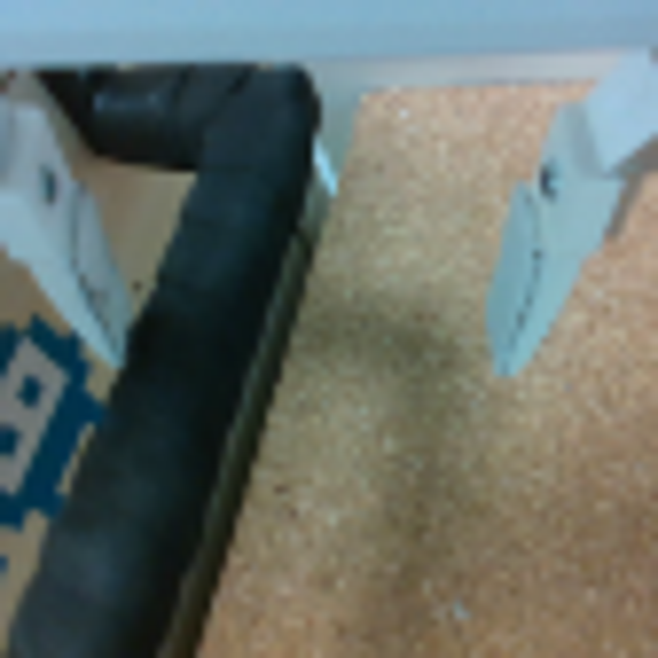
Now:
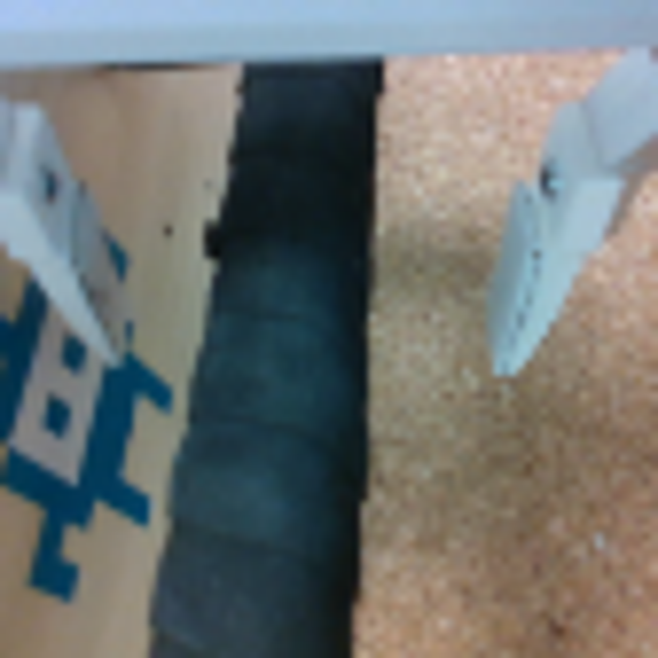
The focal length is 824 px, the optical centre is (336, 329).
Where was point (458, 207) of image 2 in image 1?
[416, 285]
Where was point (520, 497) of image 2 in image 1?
[404, 556]
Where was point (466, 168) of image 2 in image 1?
[431, 250]
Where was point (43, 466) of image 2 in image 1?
out of view
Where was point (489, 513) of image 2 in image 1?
[376, 564]
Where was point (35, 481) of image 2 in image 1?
out of view
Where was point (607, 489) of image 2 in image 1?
[475, 564]
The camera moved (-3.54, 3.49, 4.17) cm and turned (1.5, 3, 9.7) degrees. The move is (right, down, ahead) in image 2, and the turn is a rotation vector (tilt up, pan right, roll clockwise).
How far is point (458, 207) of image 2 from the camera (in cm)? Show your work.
In image 1: (416, 285)
Lens distortion: small
With the camera's turn undone = (416, 285) rotated by (-1.5, -3, -9.7) degrees = (366, 297)
Parallax in x = 366 - 458 = -92 px
Pixels from centre = 366 - 336 = 30 px
Depth = (focal length · move right - pixels from centre · move ahead) / parallax = (824 · (-3.54) - 30 · 4.17) / (-92) = (-2916.96 - 125.1) / (-92) = -3042.06 / (-92) = 33.1 cm
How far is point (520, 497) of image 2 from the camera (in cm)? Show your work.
In image 1: (404, 556)
Lens distortion: small
With the camera's turn undone = (404, 556) rotated by (-1.5, -3, -9.7) degrees = (400, 567)
Parallax in x = 400 - 520 = -120 px
Pixels from centre = 400 - 336 = 64 px
Depth = (focal length · move right - pixels from centre · move ahead) / parallax = (824 · (-3.54) - 64 · 4.17) / (-120) = (-2916.96 - 266.88) / (-120) = -3183.84 / (-120) = 26.5 cm
